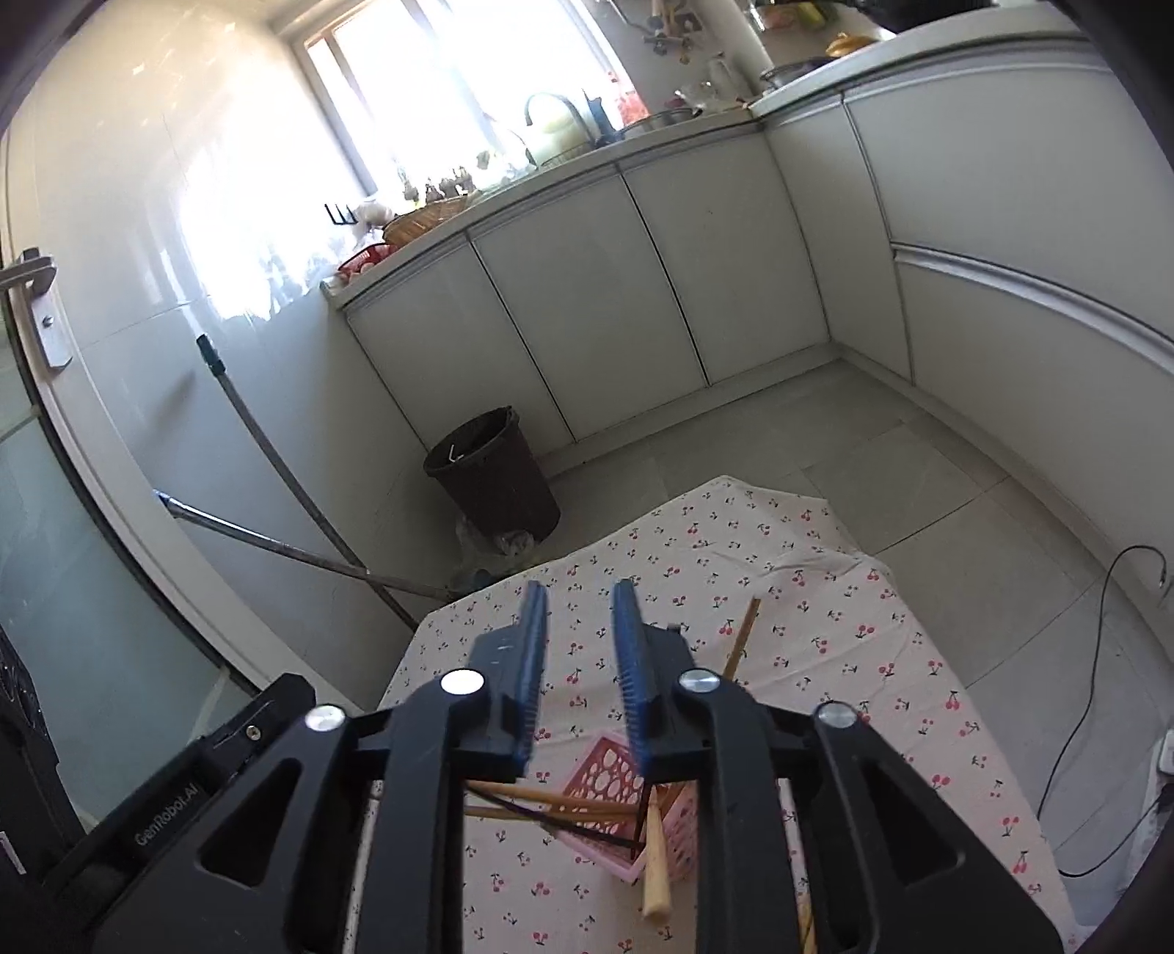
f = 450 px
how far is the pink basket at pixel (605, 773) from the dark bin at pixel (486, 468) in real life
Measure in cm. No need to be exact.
about 79cm
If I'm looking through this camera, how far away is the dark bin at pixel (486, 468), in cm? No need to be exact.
about 97cm
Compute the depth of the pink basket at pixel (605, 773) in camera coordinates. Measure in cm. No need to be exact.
about 24cm
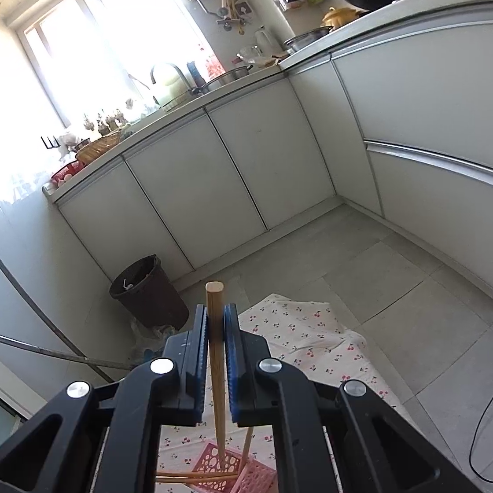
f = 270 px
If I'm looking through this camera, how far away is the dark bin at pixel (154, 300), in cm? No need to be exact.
about 104cm
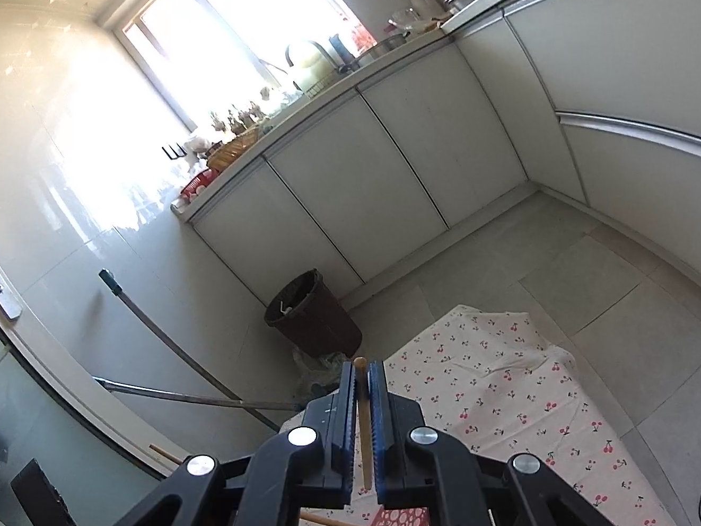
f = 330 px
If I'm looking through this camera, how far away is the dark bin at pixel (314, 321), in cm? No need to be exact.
about 106cm
